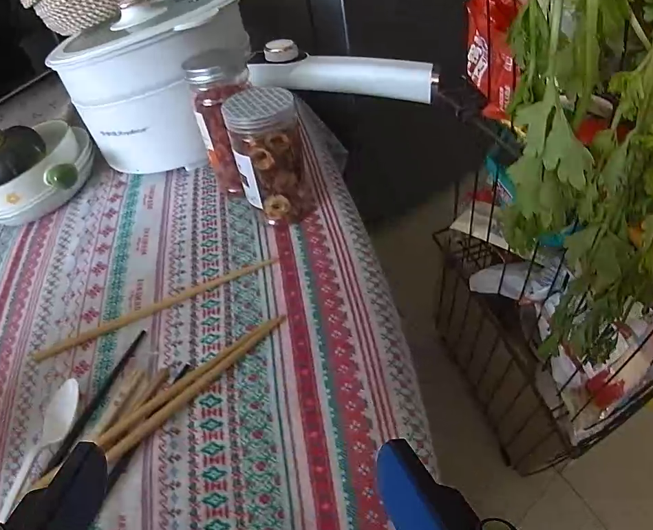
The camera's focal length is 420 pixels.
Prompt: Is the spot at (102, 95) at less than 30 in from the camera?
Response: Yes.

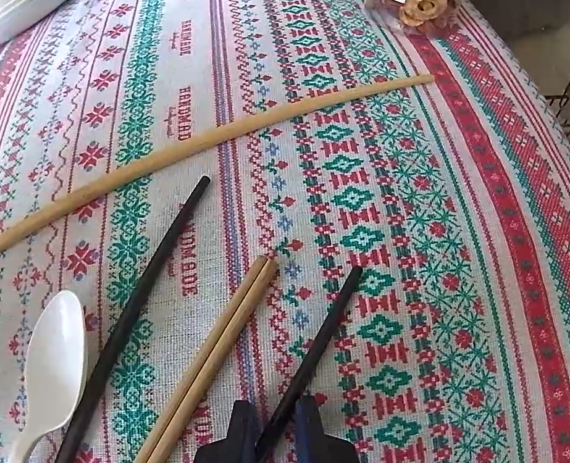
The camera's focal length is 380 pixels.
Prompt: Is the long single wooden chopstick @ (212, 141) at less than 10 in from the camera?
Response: Yes.

